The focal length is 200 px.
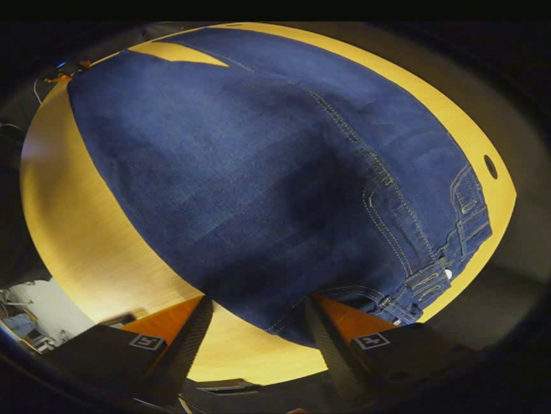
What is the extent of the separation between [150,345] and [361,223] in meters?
0.160

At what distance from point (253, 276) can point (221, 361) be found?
13.4 cm

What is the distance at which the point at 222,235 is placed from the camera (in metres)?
0.120

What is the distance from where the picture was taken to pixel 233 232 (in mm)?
120

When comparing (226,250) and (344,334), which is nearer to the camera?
(344,334)

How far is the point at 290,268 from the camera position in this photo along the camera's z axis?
129 millimetres

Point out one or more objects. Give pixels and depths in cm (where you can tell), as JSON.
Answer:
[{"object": "jeans", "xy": [255, 175], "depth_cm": 11.9}, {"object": "waist", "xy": [294, 326]}]

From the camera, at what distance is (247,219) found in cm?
12.1

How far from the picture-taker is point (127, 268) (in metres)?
0.110

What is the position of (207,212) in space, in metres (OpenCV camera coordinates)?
(-0.042, 0.003, 0.117)

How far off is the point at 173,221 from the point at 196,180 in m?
0.034

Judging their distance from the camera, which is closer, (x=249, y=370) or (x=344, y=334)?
(x=344, y=334)

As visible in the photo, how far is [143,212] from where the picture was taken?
11.0cm

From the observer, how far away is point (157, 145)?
4.20 inches

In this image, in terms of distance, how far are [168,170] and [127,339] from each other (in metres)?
0.117

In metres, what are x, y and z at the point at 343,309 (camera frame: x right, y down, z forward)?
(0.049, 0.076, 0.107)

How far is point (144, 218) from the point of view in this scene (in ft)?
0.363
